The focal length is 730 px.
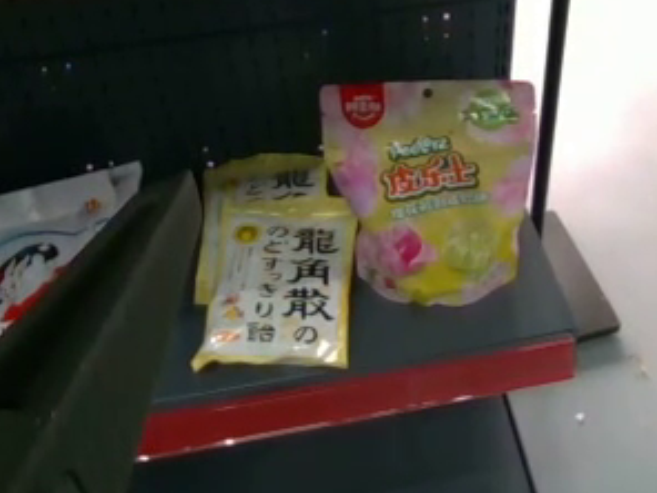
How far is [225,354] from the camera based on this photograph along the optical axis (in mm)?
648

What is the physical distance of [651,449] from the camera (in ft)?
3.40

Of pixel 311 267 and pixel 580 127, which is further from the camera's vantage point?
pixel 580 127

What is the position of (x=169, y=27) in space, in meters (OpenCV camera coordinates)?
(-0.148, -0.210, 0.722)

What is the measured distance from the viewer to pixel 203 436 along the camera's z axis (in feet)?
2.15

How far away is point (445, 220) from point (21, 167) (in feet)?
1.54

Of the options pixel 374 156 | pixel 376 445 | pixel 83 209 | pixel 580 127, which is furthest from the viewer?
pixel 580 127

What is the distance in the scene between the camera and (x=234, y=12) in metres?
0.72

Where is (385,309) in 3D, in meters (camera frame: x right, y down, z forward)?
(0.055, 0.059, 0.677)

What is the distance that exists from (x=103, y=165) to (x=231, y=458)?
1.436 feet

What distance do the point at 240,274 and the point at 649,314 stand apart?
0.81 metres

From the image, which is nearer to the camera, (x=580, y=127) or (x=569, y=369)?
(x=569, y=369)

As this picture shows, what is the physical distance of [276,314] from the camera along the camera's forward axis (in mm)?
663

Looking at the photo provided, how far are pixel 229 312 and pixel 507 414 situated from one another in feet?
1.69

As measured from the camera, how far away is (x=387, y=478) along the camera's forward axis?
98.0 centimetres

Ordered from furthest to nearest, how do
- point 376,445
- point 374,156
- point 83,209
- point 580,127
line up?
point 580,127 > point 376,445 > point 83,209 > point 374,156

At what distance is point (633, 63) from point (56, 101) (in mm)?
1328

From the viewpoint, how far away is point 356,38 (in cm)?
74.9

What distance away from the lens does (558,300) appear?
26.29 inches

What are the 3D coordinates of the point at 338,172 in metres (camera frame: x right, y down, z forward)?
(0.011, -0.062, 0.613)

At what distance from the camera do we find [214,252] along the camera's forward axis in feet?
2.41

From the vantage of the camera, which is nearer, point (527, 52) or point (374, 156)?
point (374, 156)

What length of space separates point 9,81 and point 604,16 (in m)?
1.46
